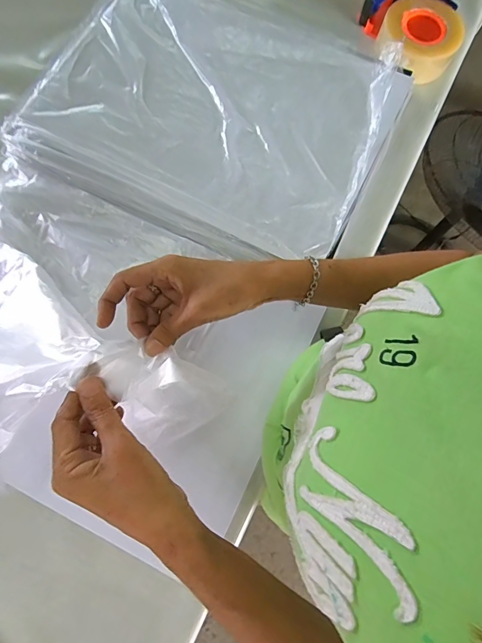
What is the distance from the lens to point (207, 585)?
259 mm

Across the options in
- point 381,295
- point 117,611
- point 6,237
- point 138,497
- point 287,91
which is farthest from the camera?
point 287,91

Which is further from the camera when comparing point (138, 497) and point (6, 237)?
point (6, 237)

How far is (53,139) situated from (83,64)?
6.04 inches

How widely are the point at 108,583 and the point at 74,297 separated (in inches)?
14.11

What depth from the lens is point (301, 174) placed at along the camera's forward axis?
567 millimetres

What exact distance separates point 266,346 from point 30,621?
42.0cm

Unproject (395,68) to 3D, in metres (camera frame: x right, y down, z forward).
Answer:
(0.244, -0.399, 0.588)

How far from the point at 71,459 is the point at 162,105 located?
53.9cm

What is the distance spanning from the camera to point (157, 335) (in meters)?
0.33

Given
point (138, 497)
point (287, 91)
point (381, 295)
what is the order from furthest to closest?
point (287, 91) → point (381, 295) → point (138, 497)

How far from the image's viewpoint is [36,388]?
293mm

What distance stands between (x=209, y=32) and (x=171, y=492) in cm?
68.8

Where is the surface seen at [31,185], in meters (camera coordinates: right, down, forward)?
(-0.305, -0.199, 0.561)

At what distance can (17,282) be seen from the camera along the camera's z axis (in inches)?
18.74

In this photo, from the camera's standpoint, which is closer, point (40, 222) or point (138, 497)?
point (138, 497)

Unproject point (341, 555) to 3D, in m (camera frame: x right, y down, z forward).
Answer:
(0.055, 0.126, 0.212)

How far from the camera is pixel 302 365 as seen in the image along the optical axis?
452mm

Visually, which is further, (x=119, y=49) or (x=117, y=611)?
(x=119, y=49)

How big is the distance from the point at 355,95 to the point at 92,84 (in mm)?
417

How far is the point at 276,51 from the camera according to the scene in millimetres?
617

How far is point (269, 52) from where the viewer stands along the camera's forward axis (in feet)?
2.02

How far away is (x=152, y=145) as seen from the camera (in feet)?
1.90
